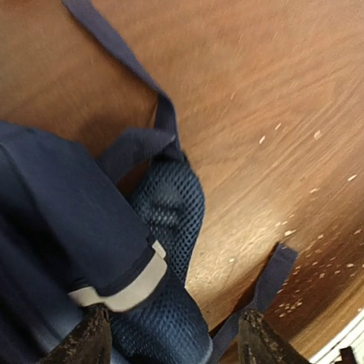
Horizontal and vertical move so the jaws point at the strap at pixel [121, 53]? Roughly is fine.
Answer: 2in to the left, 4in up
Along the approach axis only, how far from the fingertips to the strap at pixel [121, 53]? Roughly is fine.
Answer: roughly 6in
